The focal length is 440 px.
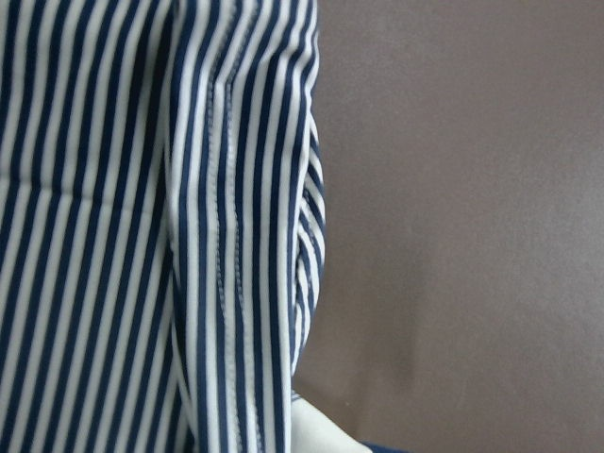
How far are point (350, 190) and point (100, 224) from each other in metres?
0.09

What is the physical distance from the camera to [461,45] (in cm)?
18.5

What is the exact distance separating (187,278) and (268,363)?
39 mm

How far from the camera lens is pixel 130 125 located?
0.14 meters

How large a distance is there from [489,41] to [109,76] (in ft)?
0.51

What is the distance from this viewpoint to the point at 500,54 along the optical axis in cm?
19.1

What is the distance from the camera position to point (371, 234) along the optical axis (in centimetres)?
17.3

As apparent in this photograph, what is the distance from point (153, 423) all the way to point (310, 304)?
65mm

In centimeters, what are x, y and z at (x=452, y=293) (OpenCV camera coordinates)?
(6.3, 2.9, 18.4)

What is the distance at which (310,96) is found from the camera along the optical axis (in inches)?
6.08

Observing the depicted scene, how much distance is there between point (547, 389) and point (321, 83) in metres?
0.17

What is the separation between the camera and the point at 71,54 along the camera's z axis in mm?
134

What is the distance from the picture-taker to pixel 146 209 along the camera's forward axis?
14.3cm

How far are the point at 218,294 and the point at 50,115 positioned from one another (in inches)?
3.03

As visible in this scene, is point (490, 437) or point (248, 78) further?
point (490, 437)

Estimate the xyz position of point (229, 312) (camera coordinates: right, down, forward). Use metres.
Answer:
(-0.024, 0.029, 0.144)

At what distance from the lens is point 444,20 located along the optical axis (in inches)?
7.19

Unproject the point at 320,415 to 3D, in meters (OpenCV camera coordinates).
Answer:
(0.006, 0.067, 0.153)

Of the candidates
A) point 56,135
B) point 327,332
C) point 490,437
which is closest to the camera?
point 56,135

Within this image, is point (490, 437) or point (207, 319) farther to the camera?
point (490, 437)

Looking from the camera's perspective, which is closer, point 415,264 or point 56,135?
point 56,135

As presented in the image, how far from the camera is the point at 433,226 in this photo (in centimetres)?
18.2

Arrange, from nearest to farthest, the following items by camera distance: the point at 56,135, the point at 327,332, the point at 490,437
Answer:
the point at 56,135 → the point at 327,332 → the point at 490,437
